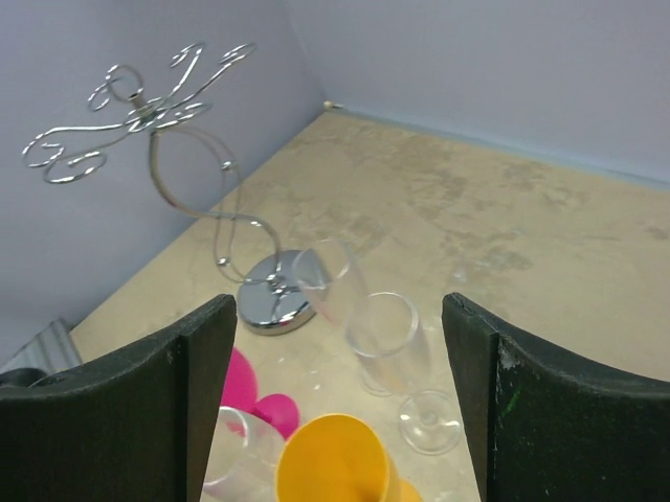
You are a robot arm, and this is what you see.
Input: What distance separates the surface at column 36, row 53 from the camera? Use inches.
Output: about 24.2 inches
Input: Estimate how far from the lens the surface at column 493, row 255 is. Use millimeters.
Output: about 549 millimeters
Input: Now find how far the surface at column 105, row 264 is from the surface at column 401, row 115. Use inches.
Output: about 26.0 inches
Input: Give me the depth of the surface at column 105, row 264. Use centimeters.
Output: about 80.0 centimeters
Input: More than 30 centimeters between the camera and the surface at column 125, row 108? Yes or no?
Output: yes
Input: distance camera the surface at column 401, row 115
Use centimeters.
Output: about 83.8 centimeters
